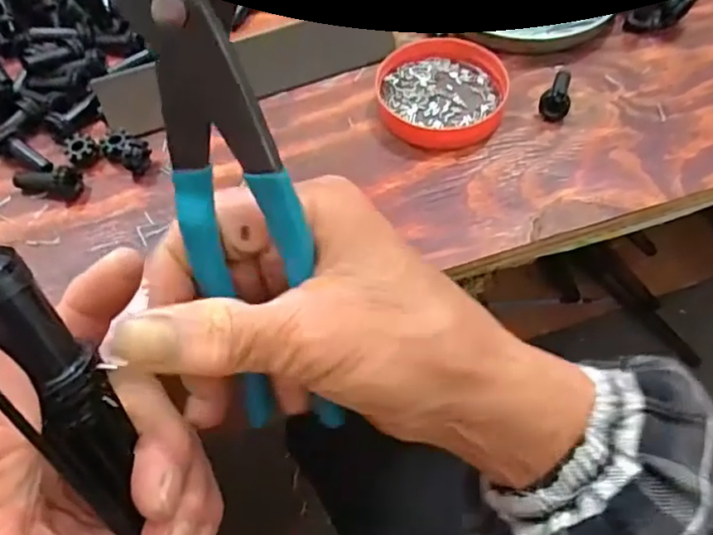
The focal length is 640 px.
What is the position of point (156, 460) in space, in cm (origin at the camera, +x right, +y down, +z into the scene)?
(-6.2, 6.0, 20.0)

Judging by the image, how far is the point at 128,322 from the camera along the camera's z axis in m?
0.185

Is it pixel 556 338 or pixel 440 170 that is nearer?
pixel 440 170

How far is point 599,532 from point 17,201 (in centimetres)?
35.2

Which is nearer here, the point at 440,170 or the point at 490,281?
the point at 440,170

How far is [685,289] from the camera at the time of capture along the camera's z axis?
48.51 inches

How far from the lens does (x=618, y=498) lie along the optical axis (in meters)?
0.196

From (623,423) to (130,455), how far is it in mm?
157

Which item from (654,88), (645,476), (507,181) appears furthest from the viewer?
(654,88)

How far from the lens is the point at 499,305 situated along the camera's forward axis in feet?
4.104

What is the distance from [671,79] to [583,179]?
11.5 centimetres

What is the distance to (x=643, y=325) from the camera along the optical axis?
45.69 inches

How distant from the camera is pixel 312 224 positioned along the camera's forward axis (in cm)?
20.2

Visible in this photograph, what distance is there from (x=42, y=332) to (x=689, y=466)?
19.3 centimetres

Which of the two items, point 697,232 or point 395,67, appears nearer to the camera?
point 395,67

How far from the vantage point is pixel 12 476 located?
0.169 metres

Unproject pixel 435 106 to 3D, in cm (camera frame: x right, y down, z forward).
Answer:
(5.0, -10.1, 39.9)

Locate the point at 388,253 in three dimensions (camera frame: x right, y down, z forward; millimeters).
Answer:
(10, -5, 199)

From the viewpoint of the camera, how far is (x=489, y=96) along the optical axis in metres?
0.402

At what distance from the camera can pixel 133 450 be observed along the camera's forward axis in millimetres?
202

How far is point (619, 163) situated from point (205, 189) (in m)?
0.271

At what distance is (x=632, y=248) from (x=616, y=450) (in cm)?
115.2

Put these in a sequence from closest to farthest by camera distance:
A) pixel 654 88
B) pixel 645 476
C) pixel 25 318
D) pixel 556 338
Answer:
pixel 25 318 < pixel 645 476 < pixel 654 88 < pixel 556 338
